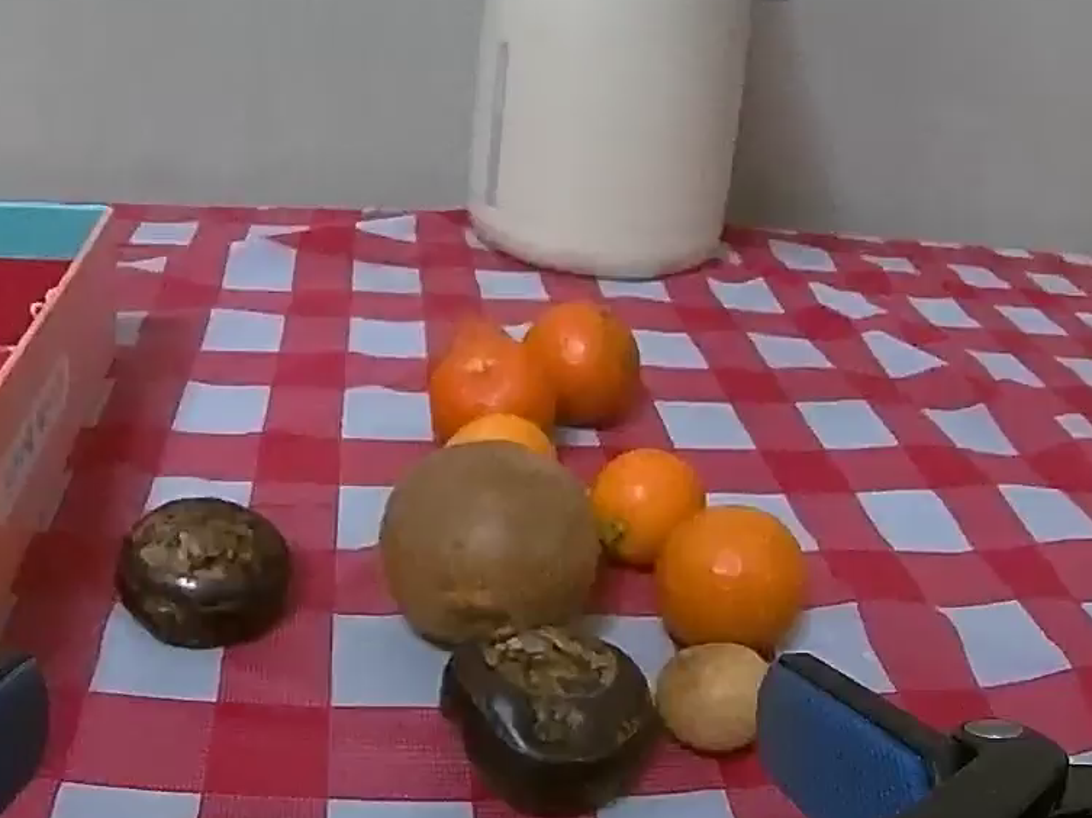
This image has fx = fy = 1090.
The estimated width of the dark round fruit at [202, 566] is 4.1 centimeters.
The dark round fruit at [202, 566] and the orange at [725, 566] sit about 12.2 centimeters from each other.
